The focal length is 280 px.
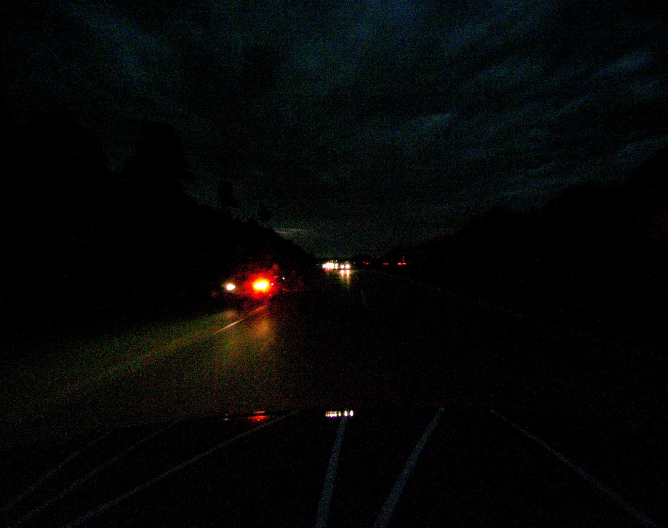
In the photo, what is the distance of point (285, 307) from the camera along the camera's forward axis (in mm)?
11203

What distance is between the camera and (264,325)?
8.03m

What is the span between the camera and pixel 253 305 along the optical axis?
12.0 metres

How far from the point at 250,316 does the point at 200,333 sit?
2242 millimetres

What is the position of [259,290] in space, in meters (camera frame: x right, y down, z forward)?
(-3.07, 1.12, 12.06)

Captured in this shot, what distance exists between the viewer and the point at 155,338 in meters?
7.06

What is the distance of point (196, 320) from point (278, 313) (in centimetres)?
252

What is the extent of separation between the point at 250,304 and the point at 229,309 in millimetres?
1221

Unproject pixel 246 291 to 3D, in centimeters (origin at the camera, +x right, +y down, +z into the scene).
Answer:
(-354, 114, 1198)

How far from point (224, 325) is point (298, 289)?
34.6 ft

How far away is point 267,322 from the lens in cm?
848

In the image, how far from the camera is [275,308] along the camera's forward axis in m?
11.0

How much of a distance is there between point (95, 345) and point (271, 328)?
12.6 feet

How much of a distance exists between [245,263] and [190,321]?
55268 millimetres

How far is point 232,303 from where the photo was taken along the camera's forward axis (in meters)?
12.6

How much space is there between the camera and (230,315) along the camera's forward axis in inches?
389

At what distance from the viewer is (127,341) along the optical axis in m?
6.87

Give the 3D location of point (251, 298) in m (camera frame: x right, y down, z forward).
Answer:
(-3.38, 1.42, 12.00)
